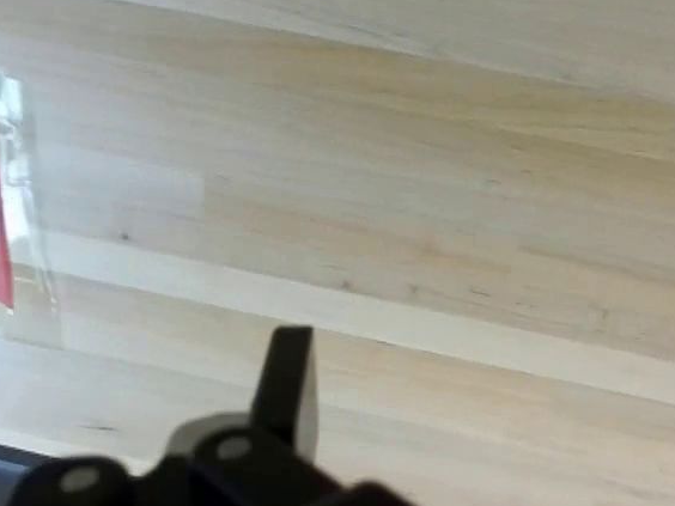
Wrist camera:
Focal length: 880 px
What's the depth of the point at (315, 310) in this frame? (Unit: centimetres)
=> It's about 59.5 centimetres away.
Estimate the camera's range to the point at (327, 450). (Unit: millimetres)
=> The depth is 658 millimetres.
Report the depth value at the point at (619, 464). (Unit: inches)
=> It's about 23.6 inches away.
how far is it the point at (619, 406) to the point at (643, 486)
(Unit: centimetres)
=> approx 7.3 centimetres
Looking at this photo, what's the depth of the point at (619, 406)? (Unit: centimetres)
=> About 57.4 centimetres from the camera.
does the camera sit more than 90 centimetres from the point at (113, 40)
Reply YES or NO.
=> NO
